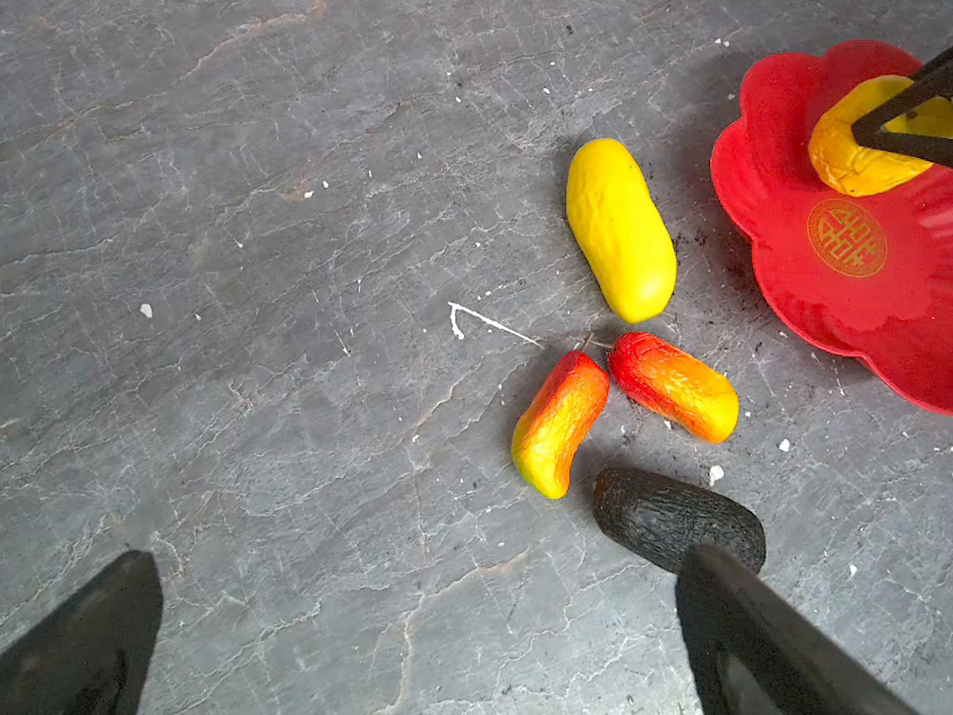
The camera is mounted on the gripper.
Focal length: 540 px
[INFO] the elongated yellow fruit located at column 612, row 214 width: 5 centimetres.
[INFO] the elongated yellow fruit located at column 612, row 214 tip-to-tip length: 12 centimetres.
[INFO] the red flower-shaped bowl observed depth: 38 centimetres.
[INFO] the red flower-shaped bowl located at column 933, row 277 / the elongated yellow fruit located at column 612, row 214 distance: 25 centimetres.
